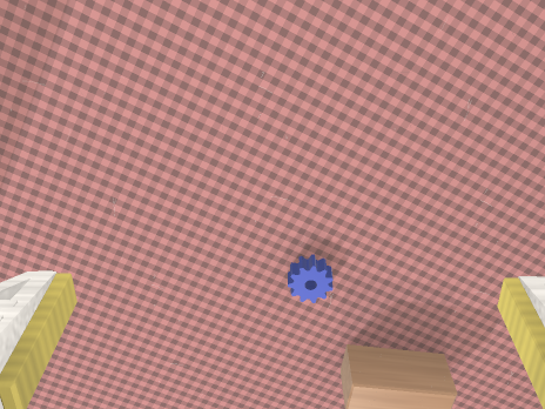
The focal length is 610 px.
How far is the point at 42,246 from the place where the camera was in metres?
0.443

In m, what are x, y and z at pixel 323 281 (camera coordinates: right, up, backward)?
(0.037, -0.055, -0.438)

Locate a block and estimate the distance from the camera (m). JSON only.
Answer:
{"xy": [397, 382], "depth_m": 0.455}

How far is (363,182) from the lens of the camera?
0.416 m

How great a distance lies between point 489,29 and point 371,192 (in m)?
0.128

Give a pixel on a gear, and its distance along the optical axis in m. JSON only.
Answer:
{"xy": [310, 279], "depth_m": 0.438}

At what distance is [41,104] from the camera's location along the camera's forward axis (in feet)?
1.282

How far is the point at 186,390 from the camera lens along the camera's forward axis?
1.682ft

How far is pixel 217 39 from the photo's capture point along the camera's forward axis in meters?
0.370

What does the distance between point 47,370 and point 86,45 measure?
27.4cm

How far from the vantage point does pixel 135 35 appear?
369 mm

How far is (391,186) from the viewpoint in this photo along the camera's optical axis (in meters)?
0.417

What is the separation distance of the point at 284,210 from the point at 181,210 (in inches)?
2.84

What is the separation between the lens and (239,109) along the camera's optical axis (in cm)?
39.1

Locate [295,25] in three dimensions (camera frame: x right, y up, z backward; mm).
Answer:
(14, 107, -365)

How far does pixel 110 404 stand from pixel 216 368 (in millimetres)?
100
